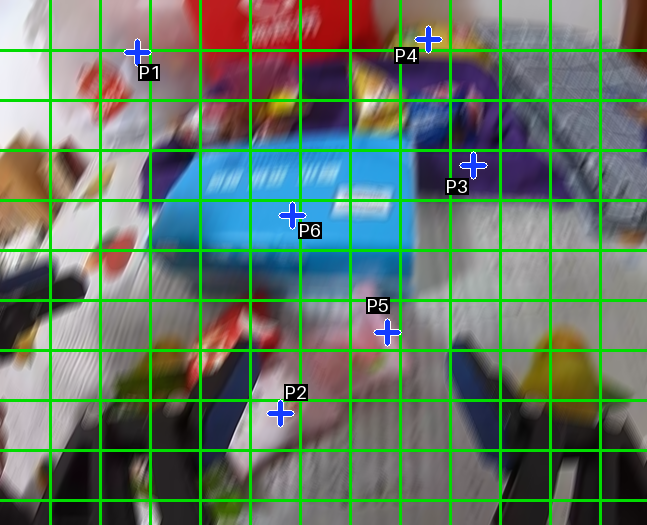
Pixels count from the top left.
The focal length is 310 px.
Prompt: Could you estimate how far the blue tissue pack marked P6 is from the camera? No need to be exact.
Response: 14 centimeters, roughly.

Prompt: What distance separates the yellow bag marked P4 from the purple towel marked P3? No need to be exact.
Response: Approximately 25 centimeters.

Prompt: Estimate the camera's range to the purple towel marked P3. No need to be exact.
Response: About 18 centimeters from the camera.

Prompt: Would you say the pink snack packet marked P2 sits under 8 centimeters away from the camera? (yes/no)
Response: No

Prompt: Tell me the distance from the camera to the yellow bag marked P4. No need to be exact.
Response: I'd estimate 30 centimeters.

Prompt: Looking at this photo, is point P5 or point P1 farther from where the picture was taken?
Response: That would be point P1.

